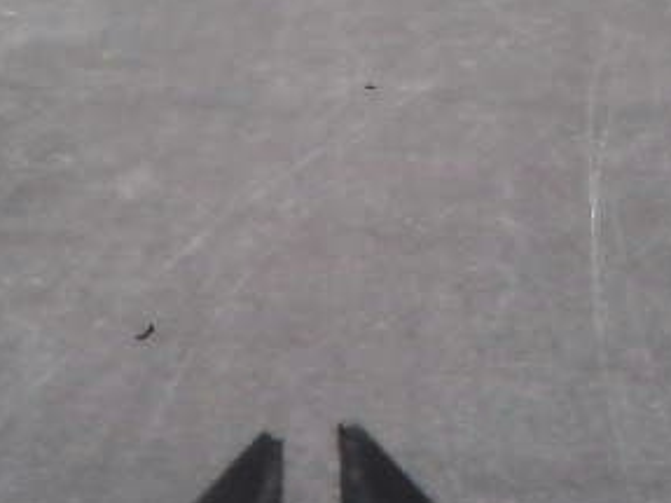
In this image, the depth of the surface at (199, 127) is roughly 16.3 in.
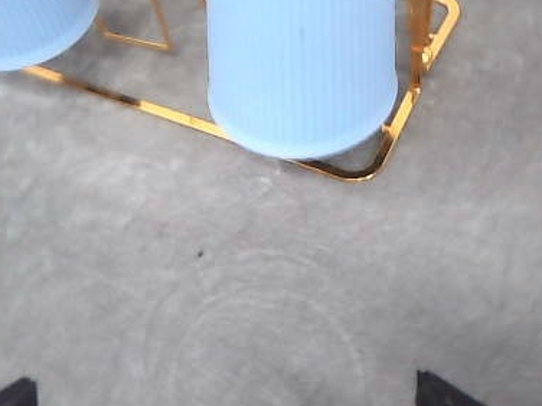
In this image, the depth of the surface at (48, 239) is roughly 12.5 in.
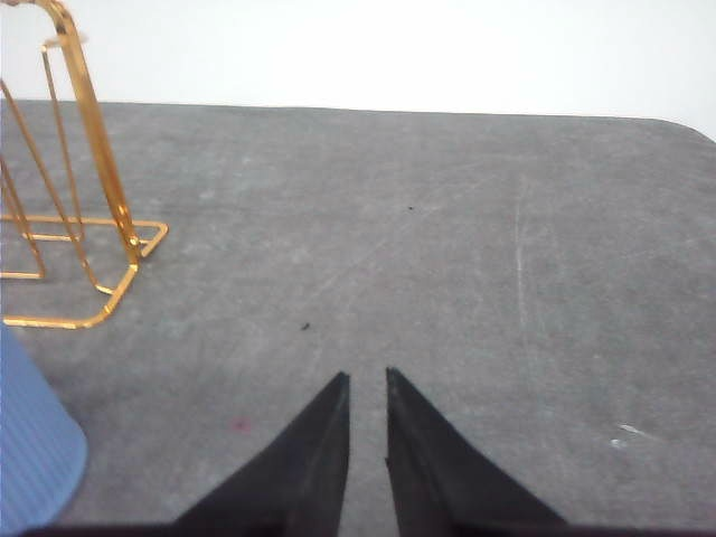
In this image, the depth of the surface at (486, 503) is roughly 2.8 in.
